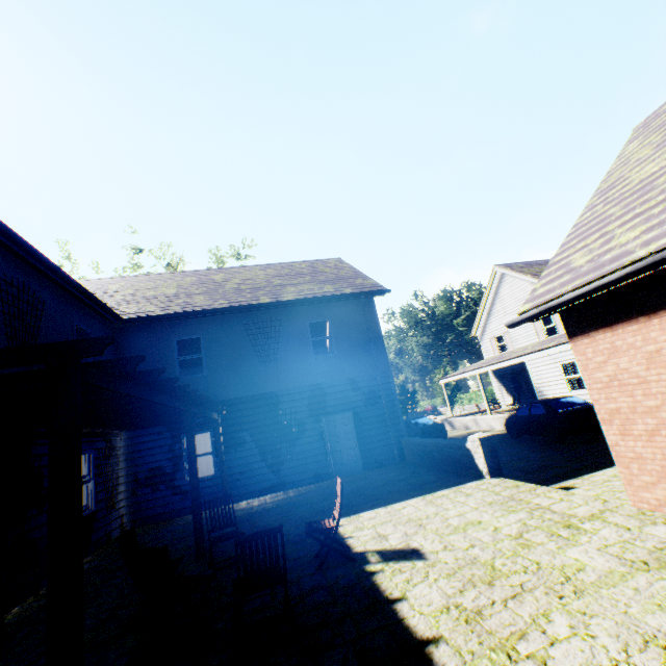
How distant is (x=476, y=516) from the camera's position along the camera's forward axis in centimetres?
582

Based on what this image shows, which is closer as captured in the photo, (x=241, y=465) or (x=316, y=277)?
(x=241, y=465)

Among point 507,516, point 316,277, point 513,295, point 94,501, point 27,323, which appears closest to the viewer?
point 507,516

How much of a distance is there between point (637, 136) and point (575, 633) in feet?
33.6

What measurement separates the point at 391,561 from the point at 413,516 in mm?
1833

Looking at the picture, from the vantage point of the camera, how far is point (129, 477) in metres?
10.9

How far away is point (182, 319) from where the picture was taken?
1264 cm

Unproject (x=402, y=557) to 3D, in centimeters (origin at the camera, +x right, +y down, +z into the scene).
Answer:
(101, 326, 485)

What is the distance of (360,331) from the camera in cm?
1391

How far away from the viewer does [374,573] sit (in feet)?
14.9

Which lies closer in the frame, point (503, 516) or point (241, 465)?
point (503, 516)

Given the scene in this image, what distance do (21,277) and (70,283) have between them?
4.36 ft

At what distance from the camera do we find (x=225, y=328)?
507 inches

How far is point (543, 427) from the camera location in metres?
13.4

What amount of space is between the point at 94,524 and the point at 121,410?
429 centimetres

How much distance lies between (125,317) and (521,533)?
13.0 m

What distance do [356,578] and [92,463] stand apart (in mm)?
8347

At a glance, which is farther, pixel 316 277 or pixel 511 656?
pixel 316 277

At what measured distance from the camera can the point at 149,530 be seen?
32.4 feet

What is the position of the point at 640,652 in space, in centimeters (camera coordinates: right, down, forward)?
(231, 240, 250)

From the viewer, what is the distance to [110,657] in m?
3.84

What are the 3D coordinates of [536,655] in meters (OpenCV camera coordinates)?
(1.63, 2.58, 2.67)

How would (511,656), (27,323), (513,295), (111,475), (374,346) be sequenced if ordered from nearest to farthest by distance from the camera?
(511,656)
(27,323)
(111,475)
(374,346)
(513,295)
